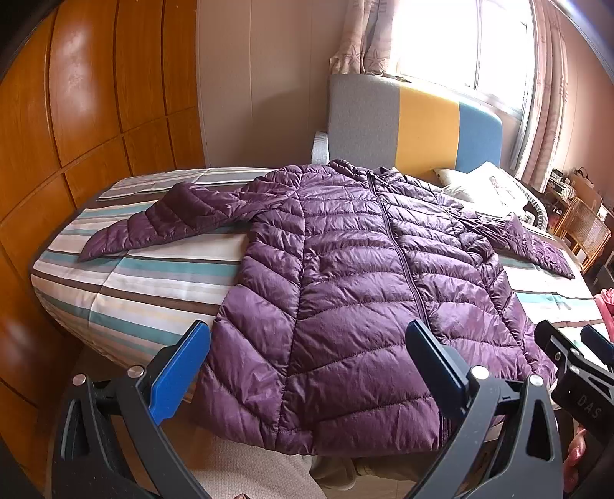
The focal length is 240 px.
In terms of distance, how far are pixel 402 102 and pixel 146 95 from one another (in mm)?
1384

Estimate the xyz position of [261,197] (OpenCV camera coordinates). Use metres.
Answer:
(-0.081, -0.104, 0.412)

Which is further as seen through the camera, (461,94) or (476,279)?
(461,94)

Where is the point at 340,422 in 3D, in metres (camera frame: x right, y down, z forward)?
(0.027, 0.131, 0.151)

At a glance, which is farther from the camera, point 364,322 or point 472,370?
point 364,322

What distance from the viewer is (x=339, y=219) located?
357 millimetres

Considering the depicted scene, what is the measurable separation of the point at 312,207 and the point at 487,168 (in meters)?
1.08

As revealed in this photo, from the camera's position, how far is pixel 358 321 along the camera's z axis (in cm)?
20.8

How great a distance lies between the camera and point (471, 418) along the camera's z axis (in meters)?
0.04

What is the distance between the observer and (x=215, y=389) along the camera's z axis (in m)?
0.17

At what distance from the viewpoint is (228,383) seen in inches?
6.87

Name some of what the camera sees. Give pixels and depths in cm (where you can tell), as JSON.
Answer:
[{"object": "wooden wardrobe", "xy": [77, 115]}, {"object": "striped bedspread", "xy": [154, 292], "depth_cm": 28.0}]

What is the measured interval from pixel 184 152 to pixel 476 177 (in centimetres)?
175.5

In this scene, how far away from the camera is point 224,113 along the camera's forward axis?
1425mm

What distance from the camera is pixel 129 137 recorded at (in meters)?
0.84

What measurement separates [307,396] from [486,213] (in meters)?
0.65

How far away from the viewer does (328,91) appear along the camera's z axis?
3.414ft
